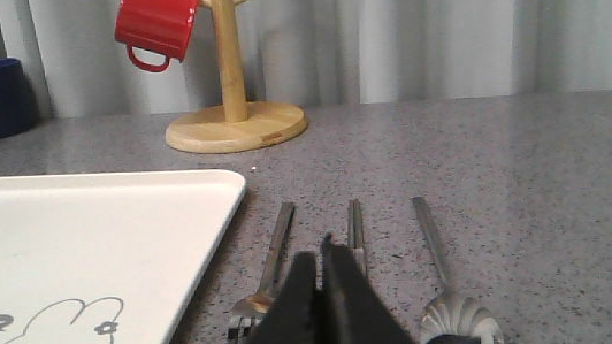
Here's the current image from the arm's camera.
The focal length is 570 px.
In the wrist camera view, aligning the jaws with the fork at column 249, row 311 takes a move of 0.03 meters to the left and 0.10 meters down.
Measured at the fingertips, my distance to the white plate at column 77, row 269 is 0.28 meters.
Looking down the gripper's axis, the fingertips are behind the fork at column 249, row 311 by 0.13 meters.
